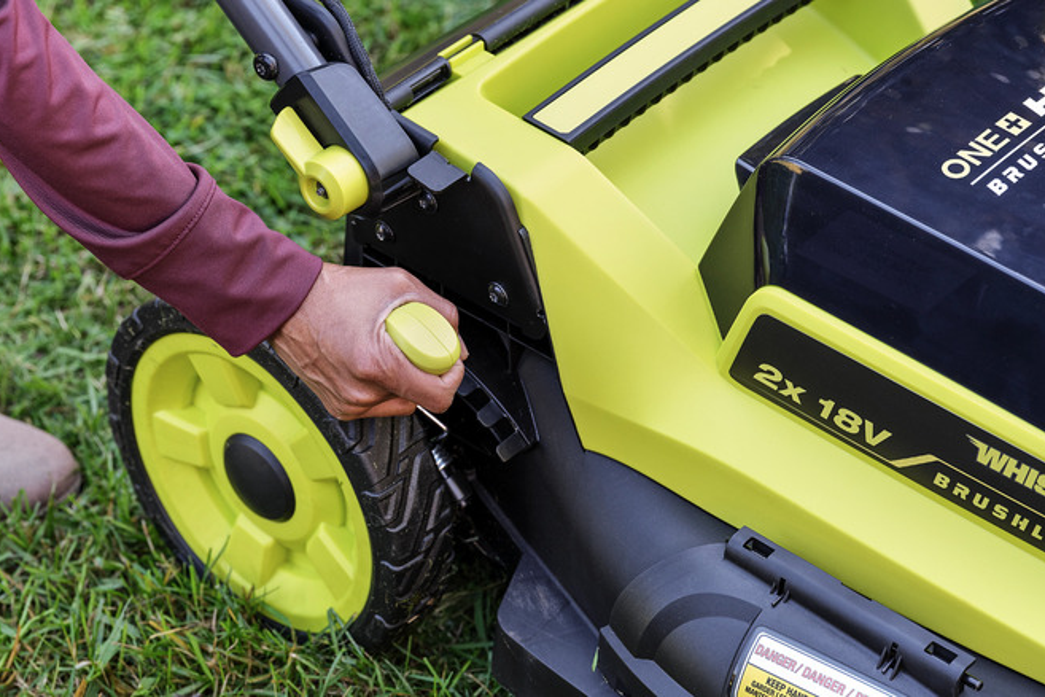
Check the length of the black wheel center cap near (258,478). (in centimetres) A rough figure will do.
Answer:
6 cm
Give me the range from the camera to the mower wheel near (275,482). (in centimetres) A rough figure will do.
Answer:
120 cm
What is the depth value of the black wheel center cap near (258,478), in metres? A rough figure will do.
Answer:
1.21 m
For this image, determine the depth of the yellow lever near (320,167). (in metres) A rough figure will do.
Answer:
1.04 m
